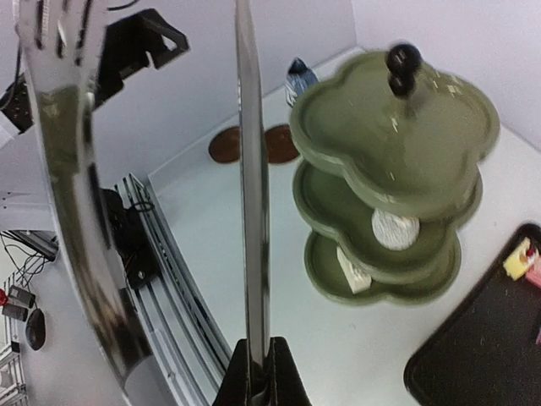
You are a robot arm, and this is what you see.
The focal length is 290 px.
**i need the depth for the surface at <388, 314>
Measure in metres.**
~0.373 m

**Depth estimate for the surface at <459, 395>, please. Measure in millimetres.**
~273 mm

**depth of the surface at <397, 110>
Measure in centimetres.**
~23.2 cm

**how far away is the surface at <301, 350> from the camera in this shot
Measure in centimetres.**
~38.2 cm

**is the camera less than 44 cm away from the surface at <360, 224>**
yes

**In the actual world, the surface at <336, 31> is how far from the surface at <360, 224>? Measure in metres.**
~0.643 m

